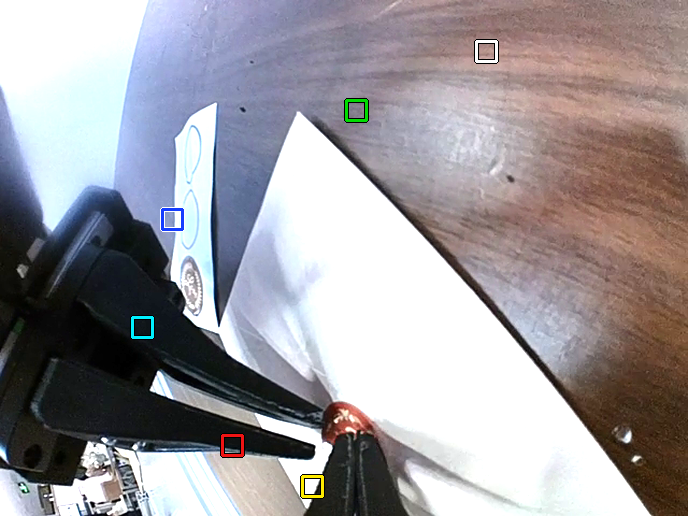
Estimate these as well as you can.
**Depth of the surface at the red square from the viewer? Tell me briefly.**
0.085 m or so.

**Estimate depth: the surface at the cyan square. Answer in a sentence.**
It's 0.086 m away.

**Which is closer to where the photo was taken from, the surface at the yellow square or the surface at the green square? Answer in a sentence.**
I'd say the surface at the green square.

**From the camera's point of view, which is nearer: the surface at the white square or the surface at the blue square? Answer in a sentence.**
The surface at the white square is closer.

